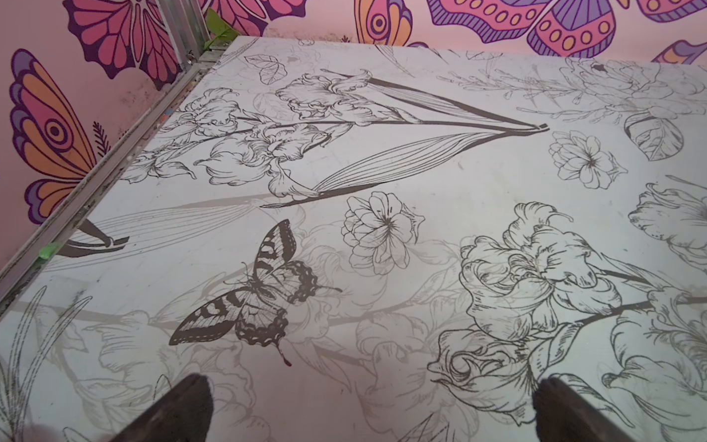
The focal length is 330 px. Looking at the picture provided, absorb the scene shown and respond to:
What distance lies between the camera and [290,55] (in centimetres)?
37.9

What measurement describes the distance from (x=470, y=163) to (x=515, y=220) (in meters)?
0.06

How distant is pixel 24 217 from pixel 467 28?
462mm

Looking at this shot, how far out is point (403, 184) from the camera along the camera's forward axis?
24.9cm

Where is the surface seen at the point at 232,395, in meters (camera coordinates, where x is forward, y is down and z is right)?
(0.168, 0.078, -0.057)

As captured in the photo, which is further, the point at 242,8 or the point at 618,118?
the point at 242,8

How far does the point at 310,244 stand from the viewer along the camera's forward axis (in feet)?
0.72

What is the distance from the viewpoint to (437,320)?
0.603ft

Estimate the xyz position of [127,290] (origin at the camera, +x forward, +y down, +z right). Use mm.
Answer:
(206, 37, -131)

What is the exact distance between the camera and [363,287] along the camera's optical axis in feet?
0.65

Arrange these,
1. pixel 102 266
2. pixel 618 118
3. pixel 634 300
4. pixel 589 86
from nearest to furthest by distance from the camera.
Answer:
pixel 634 300 < pixel 102 266 < pixel 618 118 < pixel 589 86

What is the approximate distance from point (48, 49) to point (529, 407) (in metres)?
0.42

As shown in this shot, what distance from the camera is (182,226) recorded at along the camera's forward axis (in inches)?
9.20

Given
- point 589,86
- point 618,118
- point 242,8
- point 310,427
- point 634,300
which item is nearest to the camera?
point 310,427

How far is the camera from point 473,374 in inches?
6.55

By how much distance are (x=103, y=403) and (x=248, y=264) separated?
88 mm

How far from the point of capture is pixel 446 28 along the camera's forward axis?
1.262ft

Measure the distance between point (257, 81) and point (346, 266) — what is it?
231 mm

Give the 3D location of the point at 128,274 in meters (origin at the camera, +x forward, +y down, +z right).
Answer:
(0.213, 0.030, -0.135)

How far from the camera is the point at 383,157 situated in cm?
26.7

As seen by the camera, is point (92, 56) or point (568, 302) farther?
point (92, 56)

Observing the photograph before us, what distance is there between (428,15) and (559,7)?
14.5 centimetres

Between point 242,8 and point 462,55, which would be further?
point 242,8
